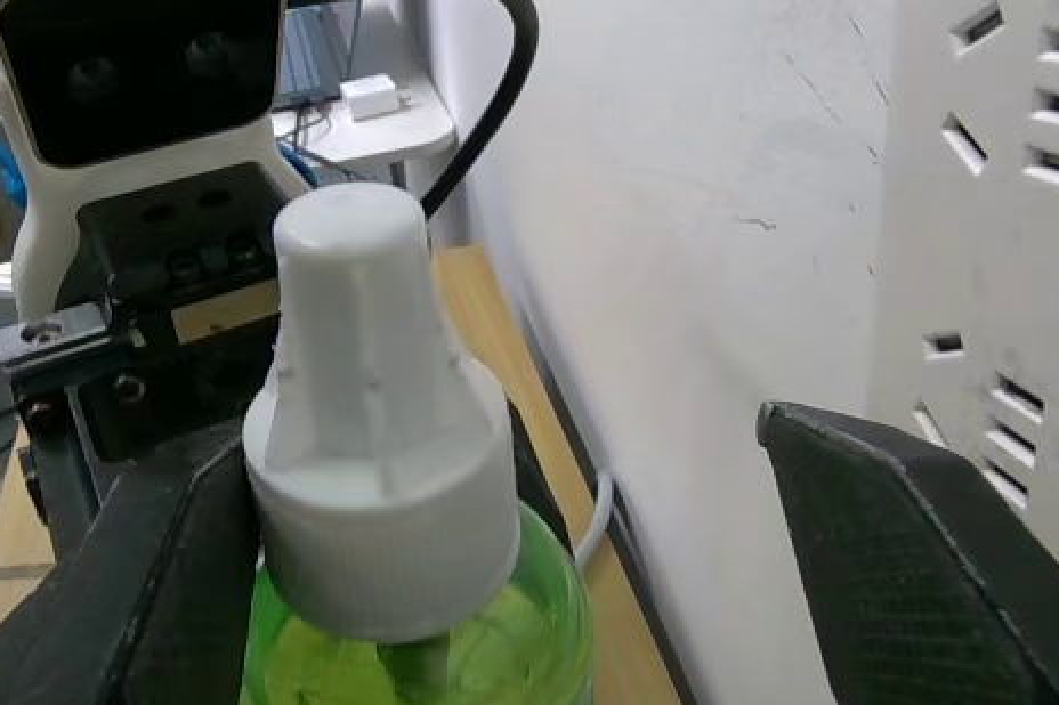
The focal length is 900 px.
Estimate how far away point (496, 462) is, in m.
0.092
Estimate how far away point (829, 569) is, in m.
0.093
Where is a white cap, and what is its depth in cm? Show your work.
Pixel: (380, 439)
Edge pixels: (327, 187), (417, 636)
Apparent size = sqrt((417 - 327)**2 + (636 - 187)**2) = 458 px
Actual size ~ 4.7 cm
Distance from the camera = focal length * actual size / apparent size = 900 * 4.7 / 458 = 9.2 cm
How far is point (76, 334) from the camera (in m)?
0.149
